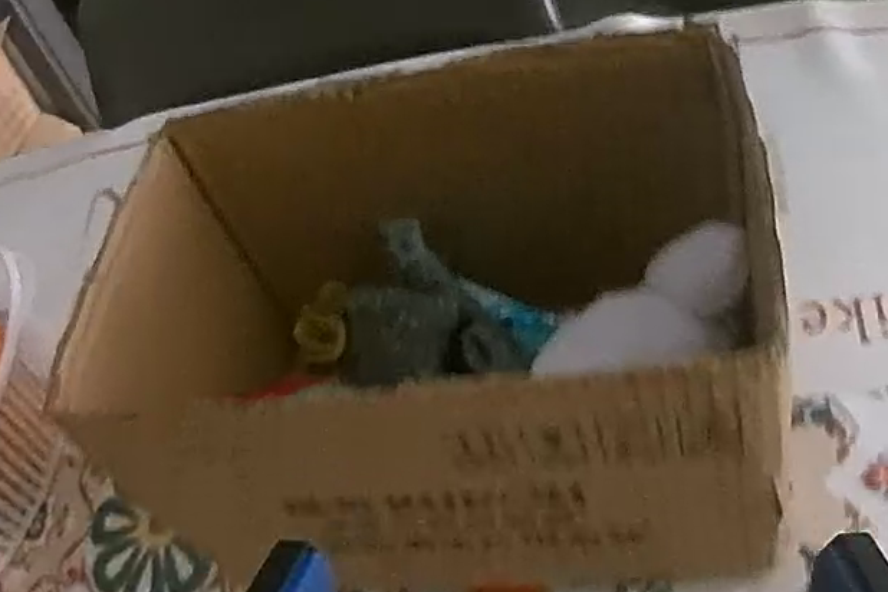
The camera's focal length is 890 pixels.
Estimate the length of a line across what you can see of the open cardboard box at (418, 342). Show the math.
Actual span ≈ 19.8 cm
Edges: (407, 69), (429, 587)
Apparent span = √((429 - 407)² + (587 - 69)²) = 518 px
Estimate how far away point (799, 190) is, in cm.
44.5
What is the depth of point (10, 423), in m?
0.387
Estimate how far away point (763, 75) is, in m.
0.506
